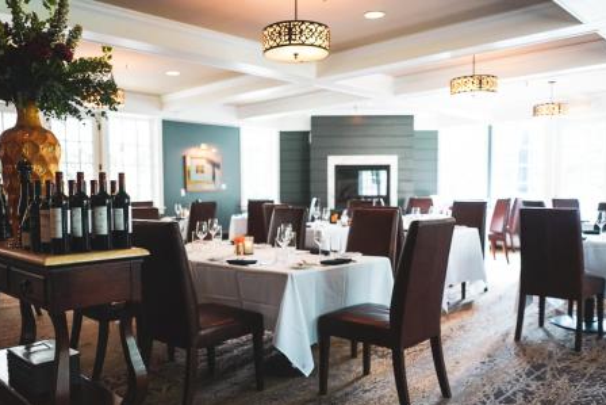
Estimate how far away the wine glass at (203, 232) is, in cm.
401.6
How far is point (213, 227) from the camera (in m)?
4.016
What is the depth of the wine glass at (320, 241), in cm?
344.1
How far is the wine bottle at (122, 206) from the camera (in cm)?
222.7
